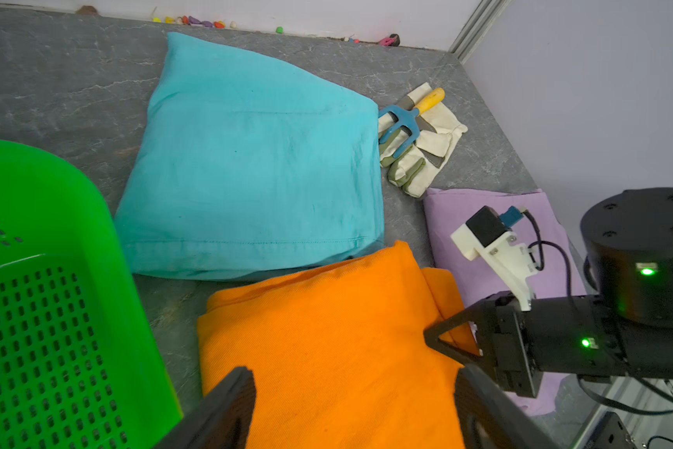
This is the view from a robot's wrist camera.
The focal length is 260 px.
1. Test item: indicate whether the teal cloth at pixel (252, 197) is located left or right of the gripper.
Pretty sure it's left.
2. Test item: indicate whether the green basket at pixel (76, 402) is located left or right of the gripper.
Pretty sure it's left.
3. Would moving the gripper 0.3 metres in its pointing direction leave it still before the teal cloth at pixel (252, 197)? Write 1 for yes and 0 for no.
0
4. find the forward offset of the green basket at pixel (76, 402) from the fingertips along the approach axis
Still 6.1 centimetres.
